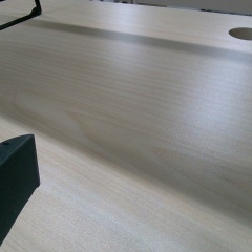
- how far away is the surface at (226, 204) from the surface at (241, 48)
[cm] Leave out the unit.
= 24.0
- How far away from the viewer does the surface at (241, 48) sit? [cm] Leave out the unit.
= 30.6
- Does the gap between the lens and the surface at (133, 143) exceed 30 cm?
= no
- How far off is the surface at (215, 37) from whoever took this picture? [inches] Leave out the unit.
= 13.2
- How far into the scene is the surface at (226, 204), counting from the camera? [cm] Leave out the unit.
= 14.5
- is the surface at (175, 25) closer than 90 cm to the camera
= yes
